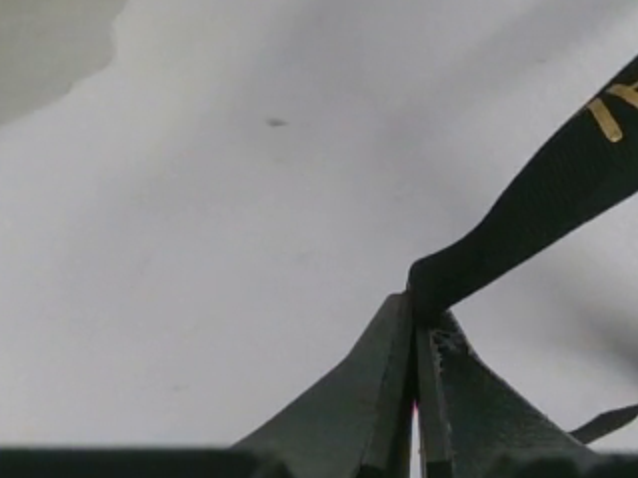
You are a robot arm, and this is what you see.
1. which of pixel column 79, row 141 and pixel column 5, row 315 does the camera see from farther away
Pixel column 5, row 315.
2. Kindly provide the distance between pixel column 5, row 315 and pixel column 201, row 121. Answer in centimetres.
Approx. 13.7 cm.
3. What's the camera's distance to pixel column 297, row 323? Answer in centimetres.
Approx. 30.1 cm.
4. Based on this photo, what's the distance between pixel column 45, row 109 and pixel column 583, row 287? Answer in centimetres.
Approx. 20.1 cm.
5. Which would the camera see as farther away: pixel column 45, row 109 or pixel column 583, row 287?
Pixel column 45, row 109.
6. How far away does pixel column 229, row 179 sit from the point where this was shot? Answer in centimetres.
Approx. 28.3 cm.
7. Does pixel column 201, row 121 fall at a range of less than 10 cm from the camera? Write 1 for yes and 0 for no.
0
